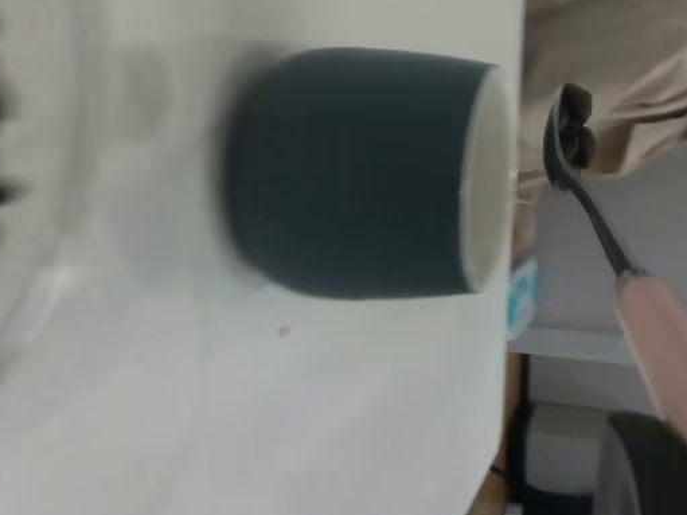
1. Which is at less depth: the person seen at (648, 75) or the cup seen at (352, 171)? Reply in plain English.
Comparing the person seen at (648, 75) with the cup seen at (352, 171), the nearer to the camera is the cup.
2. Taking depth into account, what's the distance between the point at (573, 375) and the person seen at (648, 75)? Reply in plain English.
The real-world distance between the point at (573, 375) and the person seen at (648, 75) is approximately 4380mm.
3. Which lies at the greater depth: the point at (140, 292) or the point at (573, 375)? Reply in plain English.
Between the point at (140, 292) and the point at (573, 375), the object deeper in the scene is the point at (573, 375).
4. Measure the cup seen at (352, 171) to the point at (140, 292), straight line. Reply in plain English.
The distance of the cup seen at (352, 171) from the point at (140, 292) is about 77mm.
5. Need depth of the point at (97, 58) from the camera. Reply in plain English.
The distance between the lens and the point at (97, 58) is 234mm.
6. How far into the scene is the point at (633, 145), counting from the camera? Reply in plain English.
The point at (633, 145) has a depth from the camera of 1145mm.
